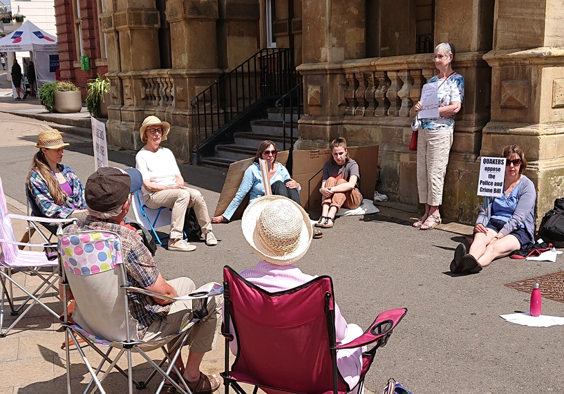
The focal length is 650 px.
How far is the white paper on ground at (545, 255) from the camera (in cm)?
632.0
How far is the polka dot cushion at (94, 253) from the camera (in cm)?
329.1
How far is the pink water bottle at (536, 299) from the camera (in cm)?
489.1
